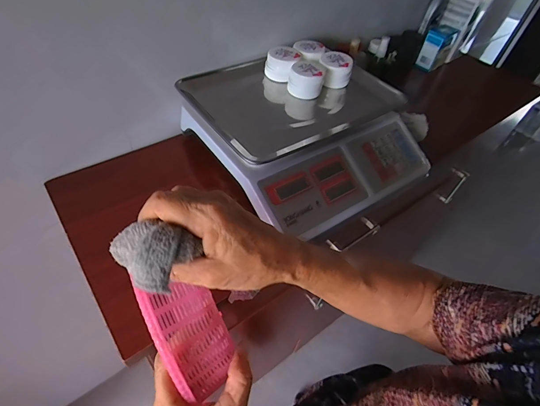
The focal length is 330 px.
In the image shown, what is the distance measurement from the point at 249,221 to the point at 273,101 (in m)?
0.412

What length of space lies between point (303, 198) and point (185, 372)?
0.911 feet

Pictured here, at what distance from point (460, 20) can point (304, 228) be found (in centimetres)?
71.8

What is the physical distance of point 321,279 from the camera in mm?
266

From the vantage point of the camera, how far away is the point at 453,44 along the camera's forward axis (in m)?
0.832

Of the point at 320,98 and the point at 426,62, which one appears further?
the point at 426,62

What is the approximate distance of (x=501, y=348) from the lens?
0.249 m

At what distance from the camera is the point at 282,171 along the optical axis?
18.67 inches

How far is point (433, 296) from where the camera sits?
317 millimetres

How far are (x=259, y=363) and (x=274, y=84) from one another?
953 millimetres

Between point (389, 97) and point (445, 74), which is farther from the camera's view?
point (445, 74)

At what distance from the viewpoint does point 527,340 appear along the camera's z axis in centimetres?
23.5

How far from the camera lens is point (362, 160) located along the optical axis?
0.523 meters

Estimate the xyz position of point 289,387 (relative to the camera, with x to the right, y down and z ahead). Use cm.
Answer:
(6.3, 61.8, 113.2)

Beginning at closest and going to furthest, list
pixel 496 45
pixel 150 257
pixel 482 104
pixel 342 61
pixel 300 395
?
pixel 150 257
pixel 342 61
pixel 482 104
pixel 300 395
pixel 496 45

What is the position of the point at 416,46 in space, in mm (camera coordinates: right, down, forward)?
(365, -390, 846)

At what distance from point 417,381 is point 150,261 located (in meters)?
0.259

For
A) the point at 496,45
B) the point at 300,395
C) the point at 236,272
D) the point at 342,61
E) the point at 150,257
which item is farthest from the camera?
the point at 496,45

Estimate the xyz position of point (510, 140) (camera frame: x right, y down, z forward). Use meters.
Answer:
(1.557, -0.409, 2.235)

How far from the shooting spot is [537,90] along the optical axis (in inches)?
34.69

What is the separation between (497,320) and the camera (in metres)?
0.262

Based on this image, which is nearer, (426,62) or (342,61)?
(342,61)

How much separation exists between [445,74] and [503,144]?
172.3cm
